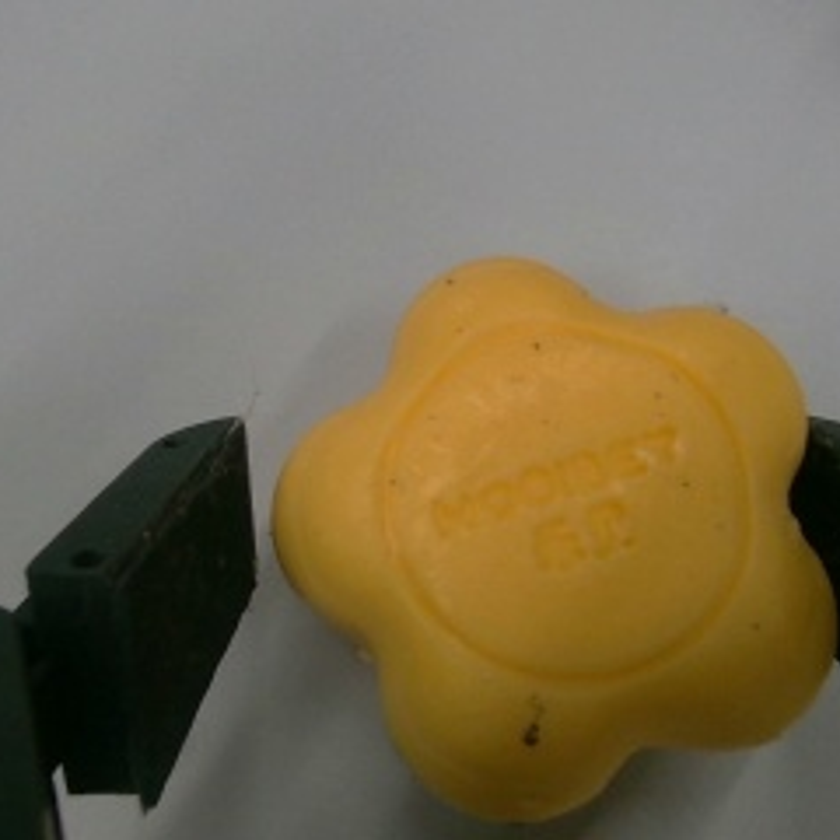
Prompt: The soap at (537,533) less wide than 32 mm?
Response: no

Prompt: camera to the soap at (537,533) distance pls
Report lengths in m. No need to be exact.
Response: 0.08 m, roughly.

